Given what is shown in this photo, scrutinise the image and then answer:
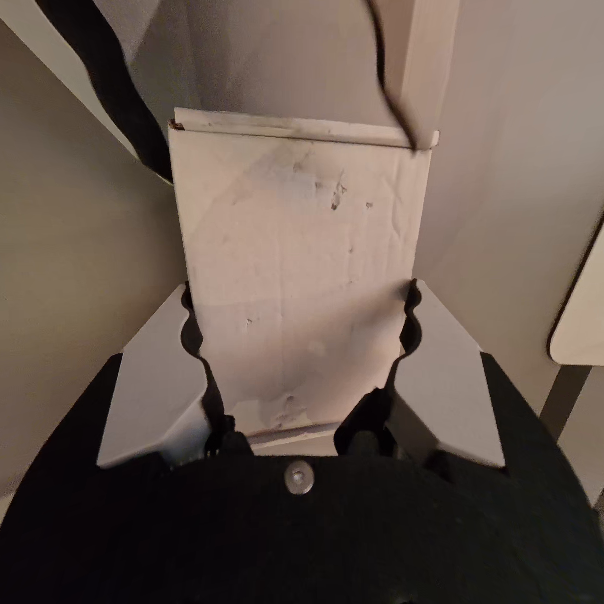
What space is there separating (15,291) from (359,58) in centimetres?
23.1

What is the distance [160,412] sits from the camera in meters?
0.065

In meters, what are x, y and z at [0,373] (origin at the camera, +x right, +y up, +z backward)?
(-0.179, -0.042, -0.150)

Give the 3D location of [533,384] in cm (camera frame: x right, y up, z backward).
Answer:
(23.7, -8.4, -26.0)

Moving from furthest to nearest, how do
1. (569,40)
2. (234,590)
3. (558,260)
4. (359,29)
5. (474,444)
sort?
(558,260), (569,40), (359,29), (474,444), (234,590)

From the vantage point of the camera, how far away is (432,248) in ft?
0.620

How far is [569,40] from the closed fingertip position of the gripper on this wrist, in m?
0.233

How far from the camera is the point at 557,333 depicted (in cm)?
23.9

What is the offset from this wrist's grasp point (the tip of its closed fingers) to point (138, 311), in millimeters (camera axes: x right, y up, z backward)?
(-102, -21, -5)

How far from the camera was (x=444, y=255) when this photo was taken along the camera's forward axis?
0.193 metres

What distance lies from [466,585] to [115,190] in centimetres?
18.9

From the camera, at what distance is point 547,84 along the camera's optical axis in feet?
0.560

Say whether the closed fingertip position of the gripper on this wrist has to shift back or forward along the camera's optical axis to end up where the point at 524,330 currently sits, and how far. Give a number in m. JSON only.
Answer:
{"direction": "forward", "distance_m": 0.082}

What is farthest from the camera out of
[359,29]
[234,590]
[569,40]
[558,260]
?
[558,260]

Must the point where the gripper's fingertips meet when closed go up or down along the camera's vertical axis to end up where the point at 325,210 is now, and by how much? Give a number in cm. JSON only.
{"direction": "up", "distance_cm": 2.4}

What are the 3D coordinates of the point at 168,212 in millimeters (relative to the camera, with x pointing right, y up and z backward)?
(-77, 51, -145)

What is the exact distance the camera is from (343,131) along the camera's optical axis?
0.319 ft

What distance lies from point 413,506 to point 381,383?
0.104m

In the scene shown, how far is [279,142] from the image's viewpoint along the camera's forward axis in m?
0.094

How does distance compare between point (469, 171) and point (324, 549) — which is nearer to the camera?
point (324, 549)

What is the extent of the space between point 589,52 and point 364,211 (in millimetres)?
218

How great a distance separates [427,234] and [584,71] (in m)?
0.150

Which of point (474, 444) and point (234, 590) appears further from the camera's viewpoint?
point (474, 444)

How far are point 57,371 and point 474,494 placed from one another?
0.702 ft

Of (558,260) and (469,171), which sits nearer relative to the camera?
(469,171)

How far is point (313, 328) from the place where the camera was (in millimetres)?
124

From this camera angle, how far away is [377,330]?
0.133m
